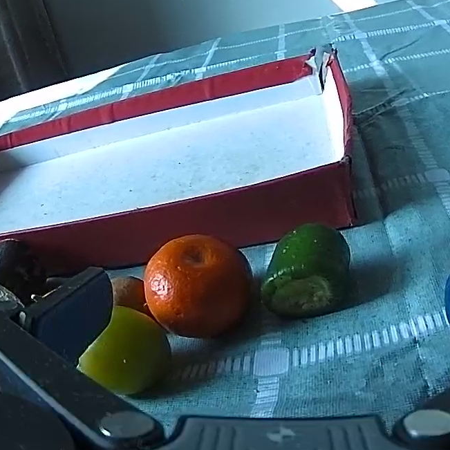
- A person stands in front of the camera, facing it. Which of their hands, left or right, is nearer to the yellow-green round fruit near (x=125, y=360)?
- Right
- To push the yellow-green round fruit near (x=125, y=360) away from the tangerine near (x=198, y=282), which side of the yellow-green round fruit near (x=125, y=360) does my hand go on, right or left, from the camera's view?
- Right
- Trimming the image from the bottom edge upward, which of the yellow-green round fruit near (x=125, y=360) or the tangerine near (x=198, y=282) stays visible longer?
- The tangerine
